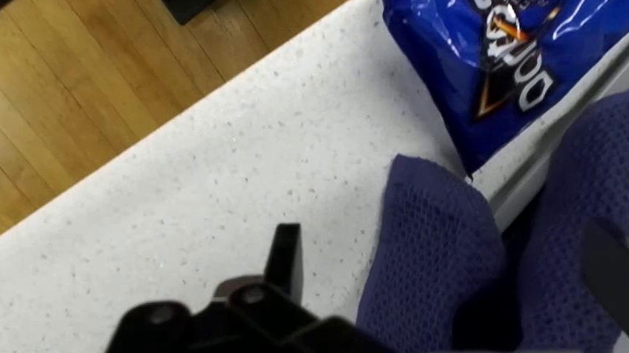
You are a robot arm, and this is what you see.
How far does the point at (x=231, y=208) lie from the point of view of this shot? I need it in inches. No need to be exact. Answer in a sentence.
Along the camera's viewing axis, the point at (x=231, y=208) is 12in out.
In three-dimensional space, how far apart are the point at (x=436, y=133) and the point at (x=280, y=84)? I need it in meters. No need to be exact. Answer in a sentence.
Measured point to point, the point at (x=436, y=133) and the point at (x=280, y=84) are 0.09m apart.
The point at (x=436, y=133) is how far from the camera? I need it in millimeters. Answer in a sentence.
From where the picture was taken, the point at (x=436, y=133) is about 286mm away.
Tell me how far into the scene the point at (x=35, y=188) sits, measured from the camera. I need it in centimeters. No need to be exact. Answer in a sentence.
The z-distance from the camera to the point at (x=35, y=188) is 120cm.
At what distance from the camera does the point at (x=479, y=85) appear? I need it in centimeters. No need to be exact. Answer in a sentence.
The estimated depth of the point at (x=479, y=85) from the camera is 23cm.
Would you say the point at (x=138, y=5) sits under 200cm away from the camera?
Yes.
